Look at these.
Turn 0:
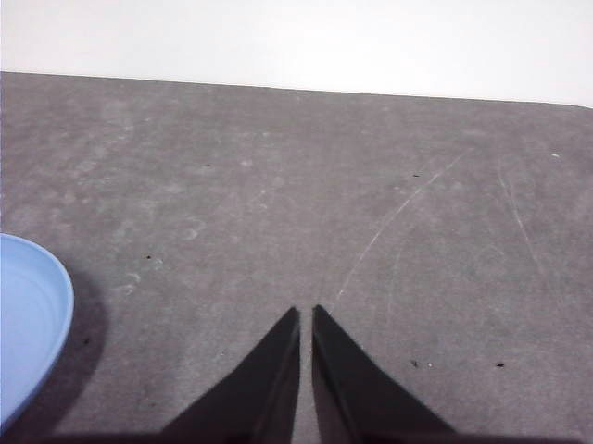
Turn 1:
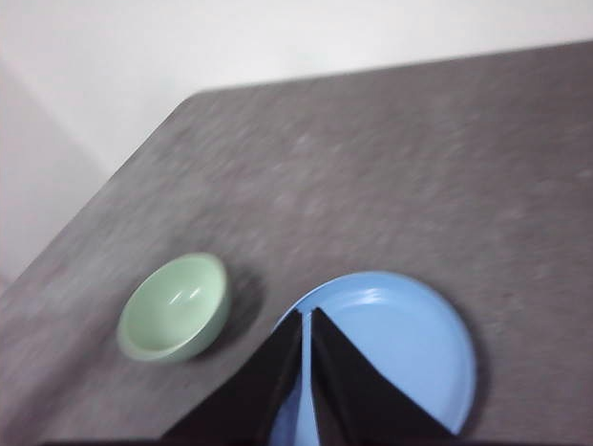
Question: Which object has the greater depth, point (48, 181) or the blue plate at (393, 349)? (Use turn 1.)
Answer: Point (48, 181) is the more distant one.

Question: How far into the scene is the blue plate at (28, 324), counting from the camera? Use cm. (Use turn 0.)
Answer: The camera is 25.2 centimetres from the blue plate at (28, 324).

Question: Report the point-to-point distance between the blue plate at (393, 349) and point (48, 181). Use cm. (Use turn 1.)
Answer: Just about 119.0 centimetres.

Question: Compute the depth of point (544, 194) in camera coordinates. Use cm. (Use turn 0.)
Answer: 44.3 centimetres from the camera.

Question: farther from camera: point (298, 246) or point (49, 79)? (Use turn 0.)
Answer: That would be point (49, 79).

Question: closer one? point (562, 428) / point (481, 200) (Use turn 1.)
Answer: Point (562, 428), it seems.

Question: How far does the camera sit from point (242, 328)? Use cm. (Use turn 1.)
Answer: I'd estimate 50.2 centimetres.

